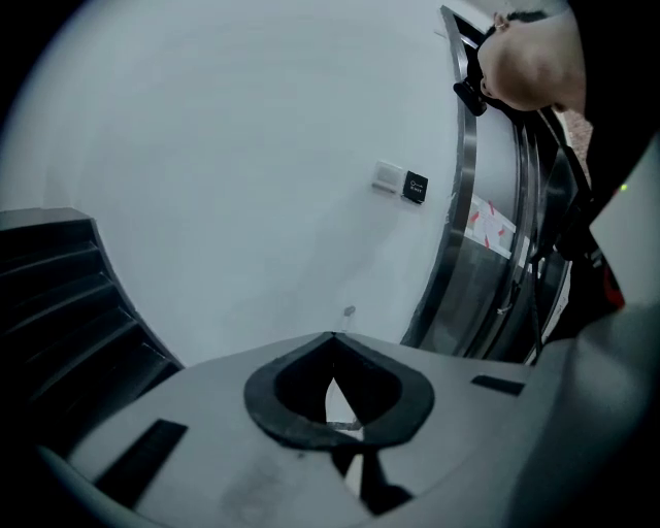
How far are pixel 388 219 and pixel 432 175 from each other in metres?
0.244

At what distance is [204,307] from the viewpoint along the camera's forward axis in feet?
1.650

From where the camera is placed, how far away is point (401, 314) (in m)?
0.556

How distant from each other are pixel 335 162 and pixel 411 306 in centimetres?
58.0

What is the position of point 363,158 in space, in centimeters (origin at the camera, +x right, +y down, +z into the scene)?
(10.2, -33.2, 43.4)

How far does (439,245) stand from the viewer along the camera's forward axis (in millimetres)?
506

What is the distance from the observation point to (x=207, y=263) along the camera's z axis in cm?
47.0

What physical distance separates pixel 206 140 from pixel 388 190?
65.5 centimetres

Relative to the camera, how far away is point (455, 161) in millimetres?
441

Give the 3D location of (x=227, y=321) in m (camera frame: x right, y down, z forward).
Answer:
(-0.403, 0.227, 0.517)

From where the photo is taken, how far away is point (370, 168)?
44.2 centimetres

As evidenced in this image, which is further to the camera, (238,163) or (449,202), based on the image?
(449,202)

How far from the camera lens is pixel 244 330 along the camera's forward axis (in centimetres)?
52.7

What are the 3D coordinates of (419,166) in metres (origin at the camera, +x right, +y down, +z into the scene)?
(0.304, -0.334, 0.446)

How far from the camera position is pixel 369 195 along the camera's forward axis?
0.462 metres

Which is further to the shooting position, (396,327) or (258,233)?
(396,327)

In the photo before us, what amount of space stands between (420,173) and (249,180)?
1.868 ft

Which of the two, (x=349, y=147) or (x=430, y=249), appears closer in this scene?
(x=349, y=147)

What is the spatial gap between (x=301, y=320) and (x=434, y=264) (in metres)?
0.529

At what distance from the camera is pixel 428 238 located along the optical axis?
1.649 feet

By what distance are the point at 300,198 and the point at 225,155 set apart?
30.8 centimetres
